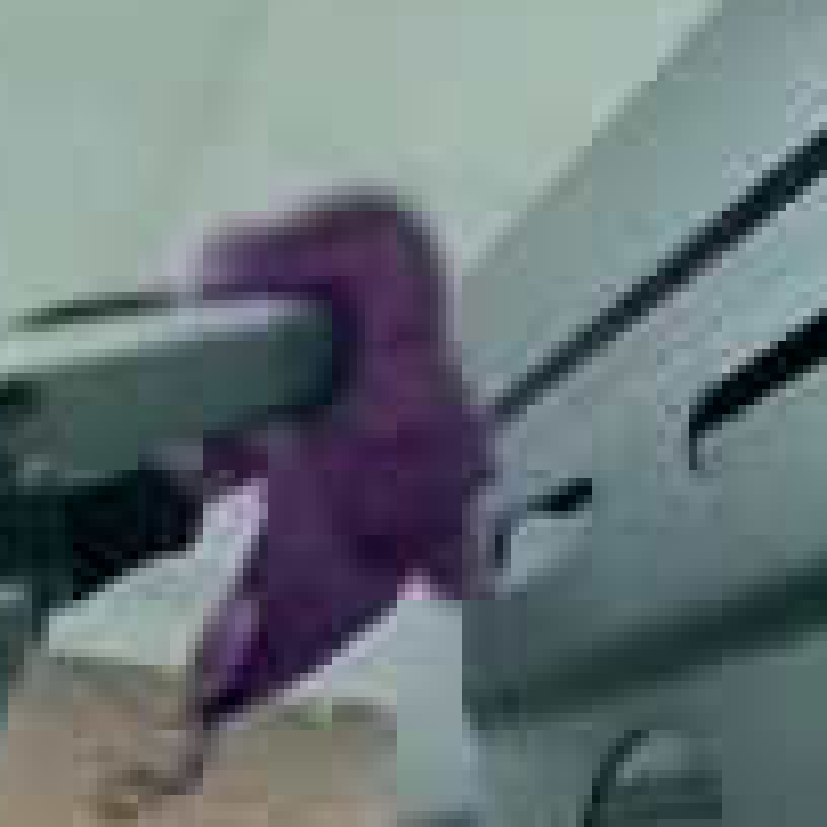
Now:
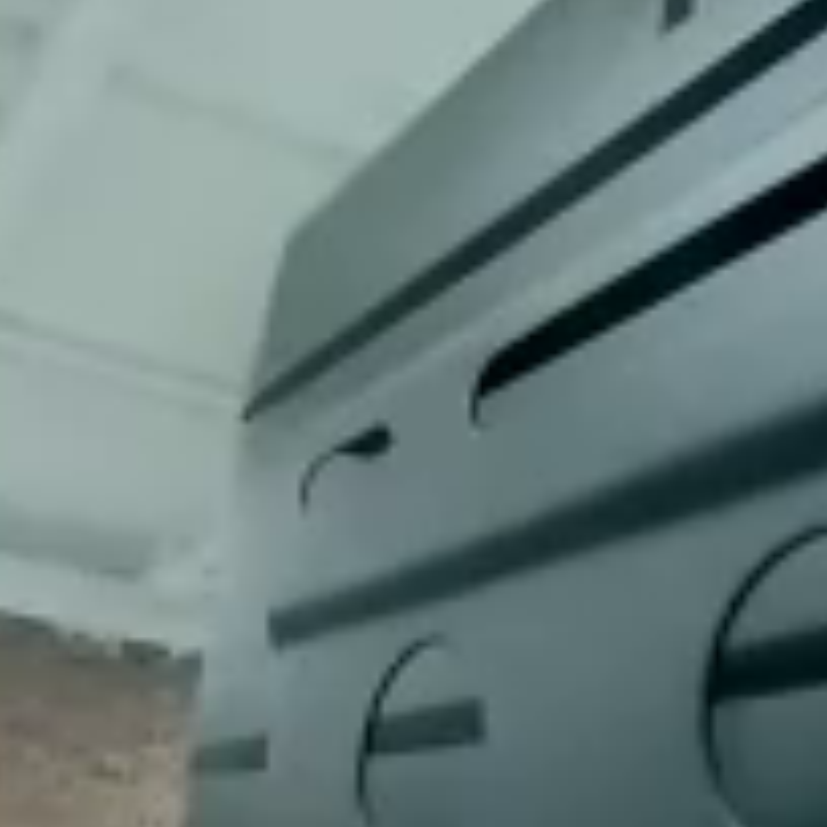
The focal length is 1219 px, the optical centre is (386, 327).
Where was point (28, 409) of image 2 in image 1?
hidden
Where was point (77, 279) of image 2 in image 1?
hidden
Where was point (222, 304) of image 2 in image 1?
hidden
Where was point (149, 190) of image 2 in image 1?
hidden
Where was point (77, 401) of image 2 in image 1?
hidden
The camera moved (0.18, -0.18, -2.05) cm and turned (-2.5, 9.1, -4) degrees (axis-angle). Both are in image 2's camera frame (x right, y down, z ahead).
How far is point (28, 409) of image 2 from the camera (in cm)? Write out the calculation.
Match in image 1: hidden, so can't triangulate
Depth by eye ≈ 336.8 cm
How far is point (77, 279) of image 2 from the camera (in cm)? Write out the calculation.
Match in image 1: hidden, so can't triangulate
Depth by eye ≈ 285.1 cm
